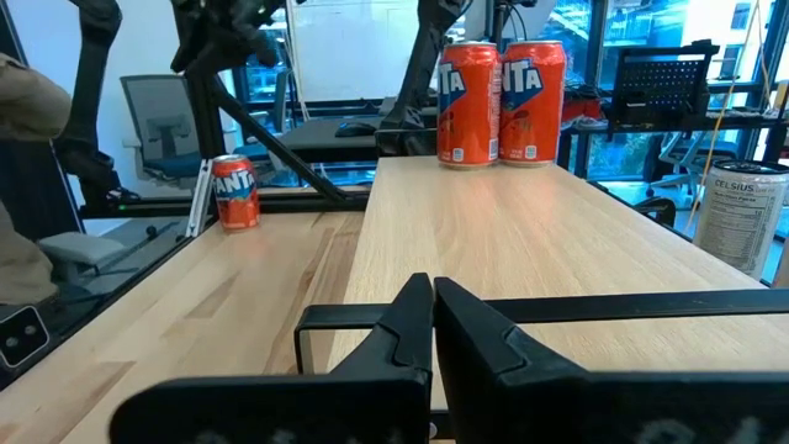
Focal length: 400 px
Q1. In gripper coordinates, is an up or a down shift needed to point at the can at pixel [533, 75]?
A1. Up.

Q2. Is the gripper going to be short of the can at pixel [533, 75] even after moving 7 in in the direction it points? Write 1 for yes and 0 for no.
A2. 1

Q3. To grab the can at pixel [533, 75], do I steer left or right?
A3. Right.

